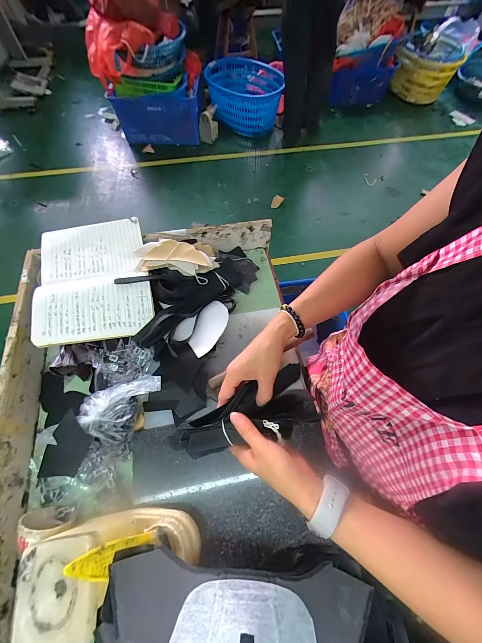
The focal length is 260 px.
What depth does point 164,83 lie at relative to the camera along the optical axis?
1.903 metres

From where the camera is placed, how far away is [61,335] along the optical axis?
47.2cm

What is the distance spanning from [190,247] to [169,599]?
553 mm

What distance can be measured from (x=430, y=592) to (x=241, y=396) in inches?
9.80

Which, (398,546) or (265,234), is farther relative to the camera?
(265,234)

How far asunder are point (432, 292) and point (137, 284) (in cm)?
49.7

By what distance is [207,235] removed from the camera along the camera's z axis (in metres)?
0.616

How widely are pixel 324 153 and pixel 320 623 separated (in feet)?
9.209

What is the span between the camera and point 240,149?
2298 millimetres

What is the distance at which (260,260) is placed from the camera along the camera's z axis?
0.677 meters

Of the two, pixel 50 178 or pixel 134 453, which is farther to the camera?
pixel 50 178

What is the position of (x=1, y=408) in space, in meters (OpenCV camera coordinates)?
(-0.391, 0.141, 0.422)

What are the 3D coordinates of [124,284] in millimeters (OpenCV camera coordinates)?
(-238, -75, 529)

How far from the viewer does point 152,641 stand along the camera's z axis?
0.874 ft

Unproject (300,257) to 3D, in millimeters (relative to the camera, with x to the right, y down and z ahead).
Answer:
(394, -429, 1727)

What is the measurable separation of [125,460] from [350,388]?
414 millimetres

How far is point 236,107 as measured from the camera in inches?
87.10

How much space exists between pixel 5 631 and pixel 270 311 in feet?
2.115

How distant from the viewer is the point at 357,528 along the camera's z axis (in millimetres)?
259

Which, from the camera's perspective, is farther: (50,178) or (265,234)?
(50,178)

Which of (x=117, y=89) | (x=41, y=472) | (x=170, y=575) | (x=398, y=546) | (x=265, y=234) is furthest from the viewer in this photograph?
(x=117, y=89)

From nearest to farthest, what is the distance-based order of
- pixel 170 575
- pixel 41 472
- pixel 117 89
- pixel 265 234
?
pixel 170 575, pixel 41 472, pixel 265 234, pixel 117 89

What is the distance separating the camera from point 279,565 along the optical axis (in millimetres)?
388
